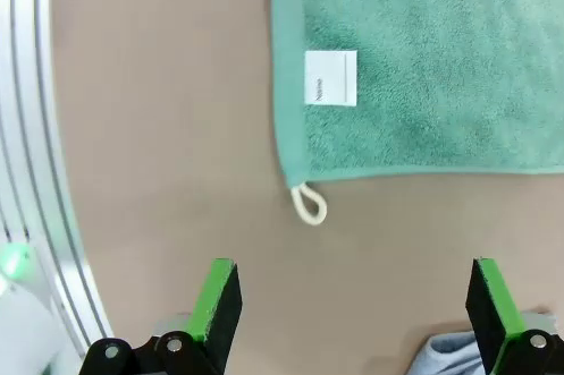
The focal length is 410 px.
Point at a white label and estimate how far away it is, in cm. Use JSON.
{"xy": [329, 77], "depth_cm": 23.6}
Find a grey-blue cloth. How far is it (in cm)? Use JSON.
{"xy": [452, 369], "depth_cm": 36.3}
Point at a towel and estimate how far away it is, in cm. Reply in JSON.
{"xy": [485, 32], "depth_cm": 25.2}
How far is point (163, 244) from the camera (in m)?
0.258
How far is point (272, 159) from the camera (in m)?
0.253
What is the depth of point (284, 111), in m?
0.243
